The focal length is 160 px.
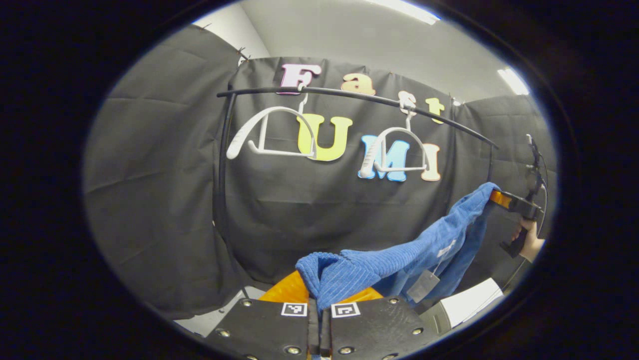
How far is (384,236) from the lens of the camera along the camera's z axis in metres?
0.942

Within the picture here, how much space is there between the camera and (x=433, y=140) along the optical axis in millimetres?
831

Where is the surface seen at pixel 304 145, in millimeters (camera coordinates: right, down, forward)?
(-79, -237, 882)

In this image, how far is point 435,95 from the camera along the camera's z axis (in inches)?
30.88

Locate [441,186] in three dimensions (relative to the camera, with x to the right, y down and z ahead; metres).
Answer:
(0.846, 0.029, 0.866)

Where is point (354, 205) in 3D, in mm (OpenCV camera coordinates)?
(208, 151, 909)

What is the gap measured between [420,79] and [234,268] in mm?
1727

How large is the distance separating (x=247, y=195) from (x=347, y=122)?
2.503 ft

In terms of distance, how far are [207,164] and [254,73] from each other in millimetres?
775

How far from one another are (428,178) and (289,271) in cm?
123.6

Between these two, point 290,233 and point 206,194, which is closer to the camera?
point 206,194

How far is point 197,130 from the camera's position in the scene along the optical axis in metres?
0.665

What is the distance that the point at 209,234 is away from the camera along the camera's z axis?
2.458 feet

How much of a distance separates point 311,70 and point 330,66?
13.8cm

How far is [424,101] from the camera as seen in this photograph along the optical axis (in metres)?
0.807

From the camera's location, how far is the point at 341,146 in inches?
34.66

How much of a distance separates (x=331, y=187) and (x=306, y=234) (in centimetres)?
36.8

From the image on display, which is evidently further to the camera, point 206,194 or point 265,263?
point 265,263

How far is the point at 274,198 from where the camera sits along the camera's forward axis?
88.4cm

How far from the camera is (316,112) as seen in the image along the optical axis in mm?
863
